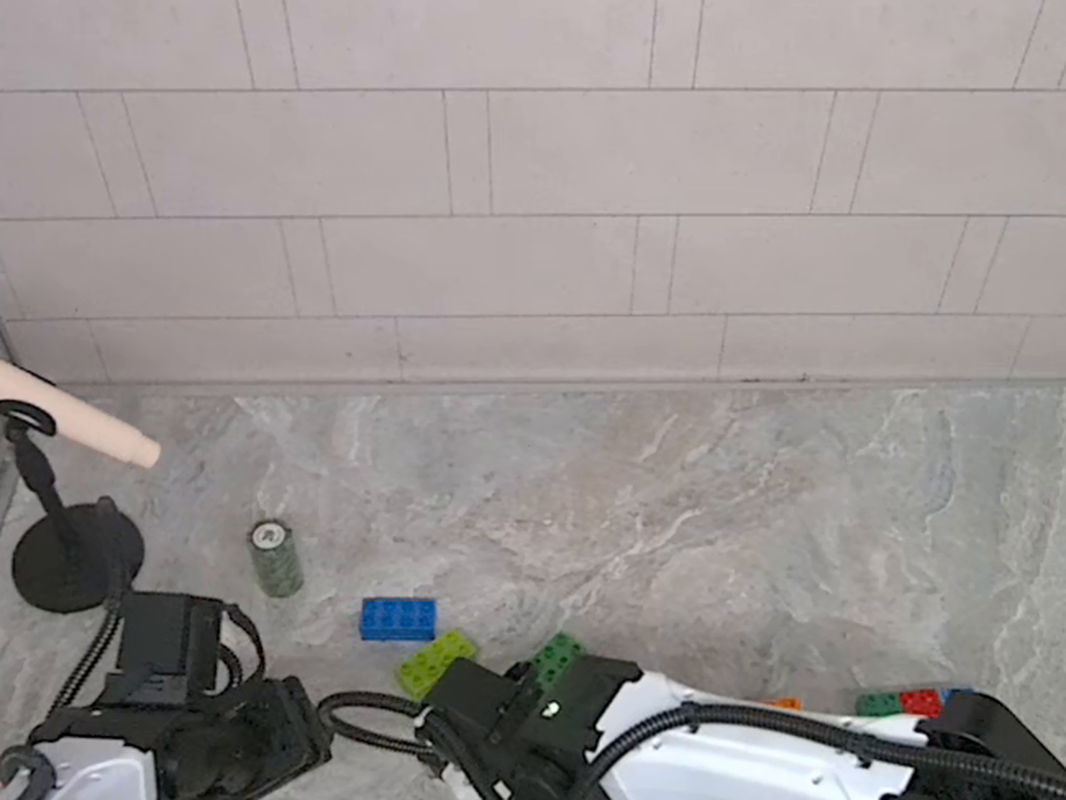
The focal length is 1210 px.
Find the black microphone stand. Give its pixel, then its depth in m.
(77, 559), 1.059 m
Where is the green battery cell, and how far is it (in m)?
(273, 545), 1.012 m
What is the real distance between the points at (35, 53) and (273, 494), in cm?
41.7
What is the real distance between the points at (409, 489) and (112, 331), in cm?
34.6
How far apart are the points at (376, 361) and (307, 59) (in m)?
0.331
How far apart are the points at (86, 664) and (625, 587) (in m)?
0.490
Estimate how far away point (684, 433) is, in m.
1.183
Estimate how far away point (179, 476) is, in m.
1.136
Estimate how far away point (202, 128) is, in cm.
102.2
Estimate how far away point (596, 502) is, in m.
1.122
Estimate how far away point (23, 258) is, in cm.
112.8
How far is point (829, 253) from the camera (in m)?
1.130
